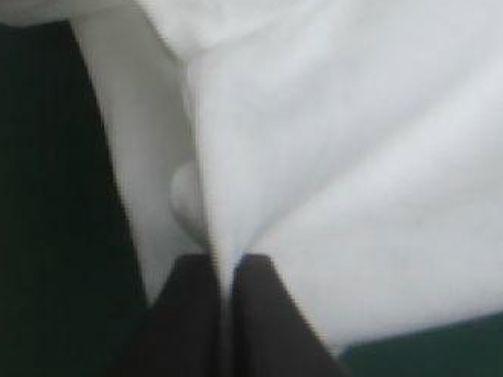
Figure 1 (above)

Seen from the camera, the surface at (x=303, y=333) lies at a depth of 94 millimeters.
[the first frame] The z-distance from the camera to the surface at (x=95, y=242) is 216 millimeters.
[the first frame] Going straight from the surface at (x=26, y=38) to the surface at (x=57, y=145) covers 31 millimeters.
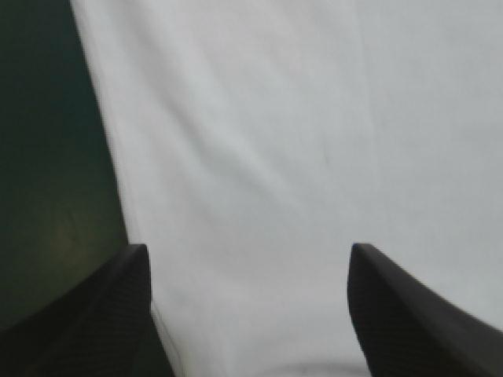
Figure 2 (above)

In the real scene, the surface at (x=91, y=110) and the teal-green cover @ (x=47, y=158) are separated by 32 millimeters, point to point.
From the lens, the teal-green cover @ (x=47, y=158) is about 195 millimeters away.
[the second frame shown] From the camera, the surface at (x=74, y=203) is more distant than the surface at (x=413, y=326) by 119 millimeters.
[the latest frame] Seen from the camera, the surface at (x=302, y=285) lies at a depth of 208 millimeters.
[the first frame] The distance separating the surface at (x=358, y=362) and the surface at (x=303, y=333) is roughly 139 millimeters.
